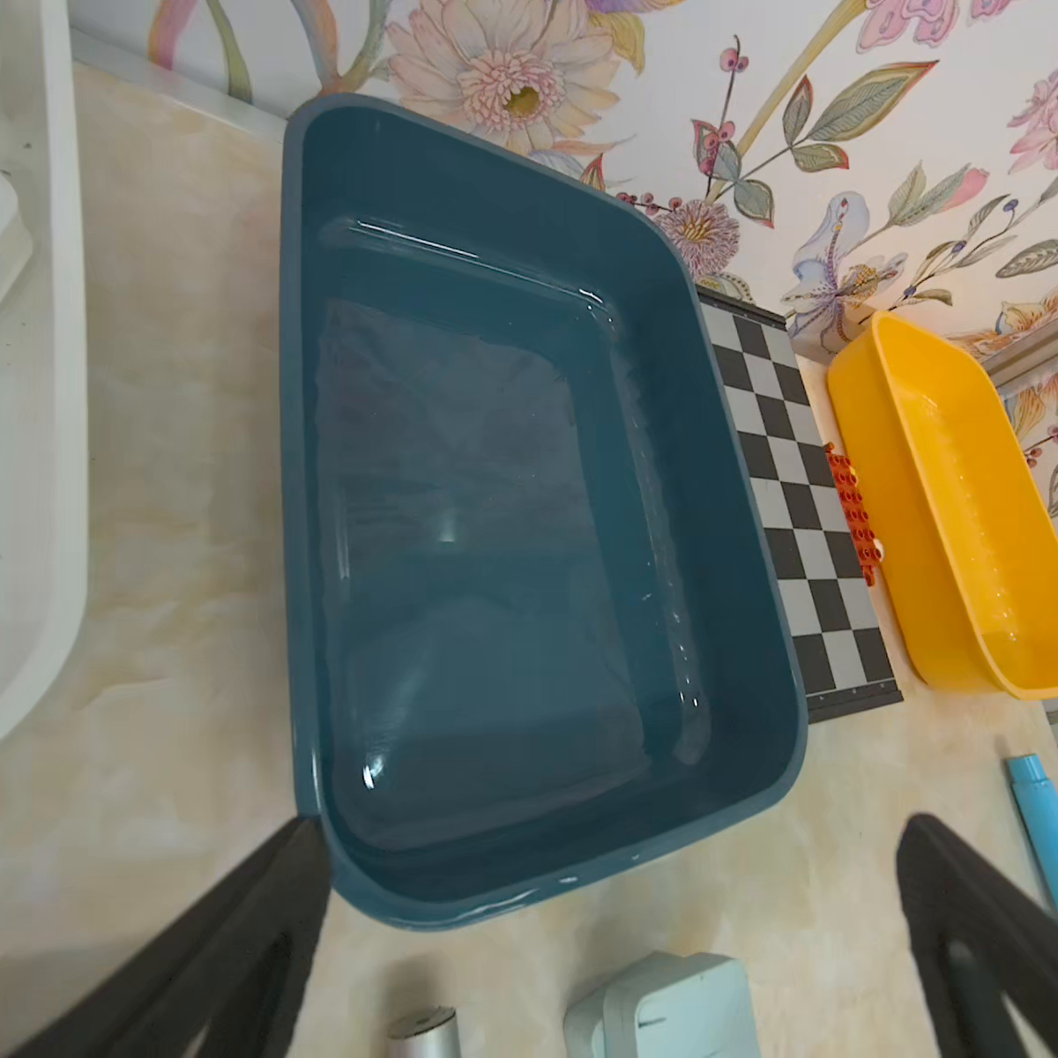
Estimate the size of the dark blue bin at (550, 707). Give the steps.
Actual span ≈ 35.1 cm
Edges: (519, 157), (557, 892)
Apparent span = √((557 - 519)² + (892 - 157)²) = 736 px
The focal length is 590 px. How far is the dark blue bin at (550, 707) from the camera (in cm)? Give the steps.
Depth = focal length × actual span / apparent span = 590 × 35.1 / 736 = 28.1 cm
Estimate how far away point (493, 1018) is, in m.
0.250
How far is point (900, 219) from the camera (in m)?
0.519
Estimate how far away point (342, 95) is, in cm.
28.8
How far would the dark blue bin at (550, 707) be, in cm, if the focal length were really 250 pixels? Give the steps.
Depth = focal length × actual span / apparent span = 250 × 35.1 / 736 = 11.9 cm
